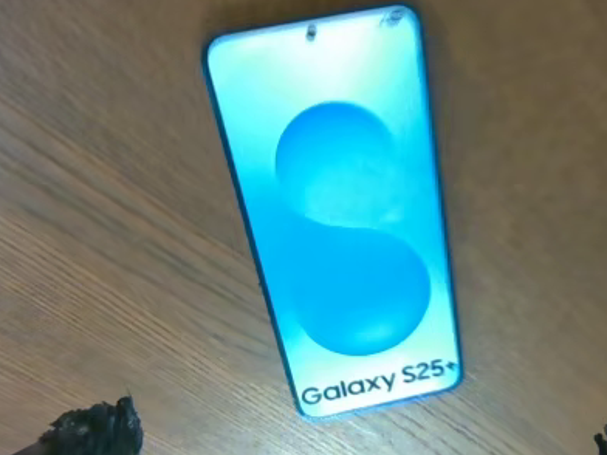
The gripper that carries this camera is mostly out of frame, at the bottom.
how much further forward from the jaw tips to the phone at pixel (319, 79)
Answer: That'd be 11.2 cm.
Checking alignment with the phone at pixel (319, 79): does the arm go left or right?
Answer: Should be left.
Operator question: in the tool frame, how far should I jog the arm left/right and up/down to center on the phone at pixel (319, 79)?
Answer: The gripper should go 2.0 cm to the left and 5.4 cm up.
